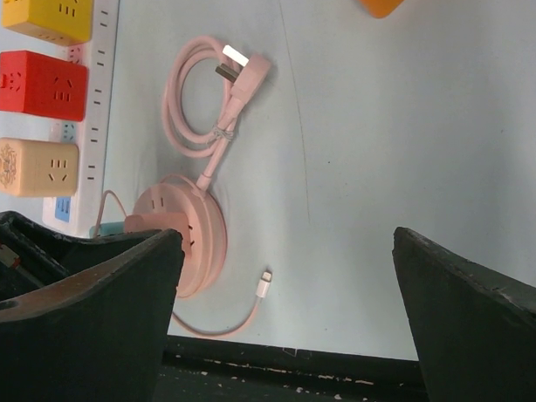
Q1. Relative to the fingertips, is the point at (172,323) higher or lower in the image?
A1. lower

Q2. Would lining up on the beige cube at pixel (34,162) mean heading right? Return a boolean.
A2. false

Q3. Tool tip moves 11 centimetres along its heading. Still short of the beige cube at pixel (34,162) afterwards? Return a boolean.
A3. true

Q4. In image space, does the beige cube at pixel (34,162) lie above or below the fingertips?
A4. above

